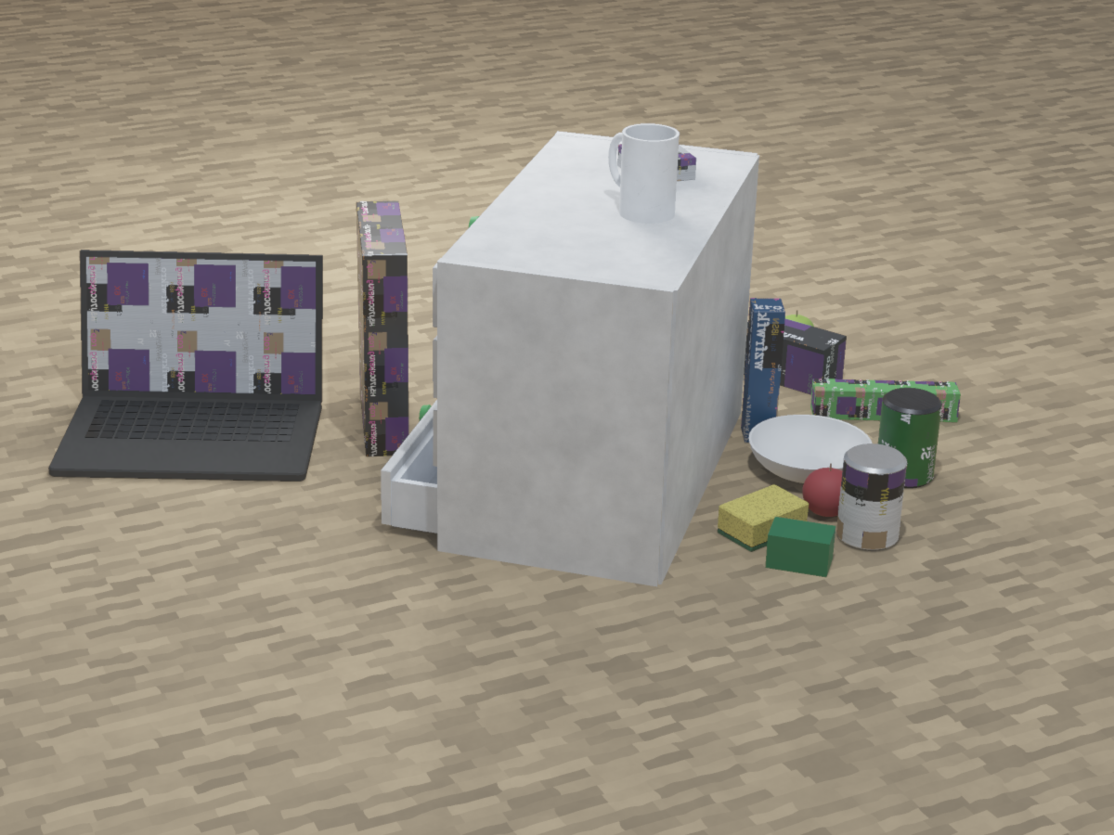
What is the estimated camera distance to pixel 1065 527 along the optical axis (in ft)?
8.128

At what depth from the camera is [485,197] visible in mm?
3496

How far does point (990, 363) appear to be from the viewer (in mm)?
2915

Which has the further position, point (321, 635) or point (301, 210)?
point (301, 210)

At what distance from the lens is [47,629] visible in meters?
2.212

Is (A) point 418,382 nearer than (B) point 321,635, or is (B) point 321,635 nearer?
(B) point 321,635

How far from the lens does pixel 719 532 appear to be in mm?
2438

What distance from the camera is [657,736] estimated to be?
205.8cm

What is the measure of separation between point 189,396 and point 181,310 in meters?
0.117

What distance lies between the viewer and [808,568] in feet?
7.727

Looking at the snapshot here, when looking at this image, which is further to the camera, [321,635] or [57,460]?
[57,460]

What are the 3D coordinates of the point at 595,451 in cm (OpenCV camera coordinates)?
(4.3, 3.8, 227.3)

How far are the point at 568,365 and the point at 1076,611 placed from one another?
0.642 meters

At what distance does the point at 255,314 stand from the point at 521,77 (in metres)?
1.590

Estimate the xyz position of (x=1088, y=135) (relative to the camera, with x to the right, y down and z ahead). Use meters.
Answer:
(1.020, -0.541, 3.891)

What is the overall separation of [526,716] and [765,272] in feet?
4.269

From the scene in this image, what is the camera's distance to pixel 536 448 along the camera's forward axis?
2.293 meters

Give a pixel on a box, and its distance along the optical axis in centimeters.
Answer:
(869, 397), 271.9 centimeters
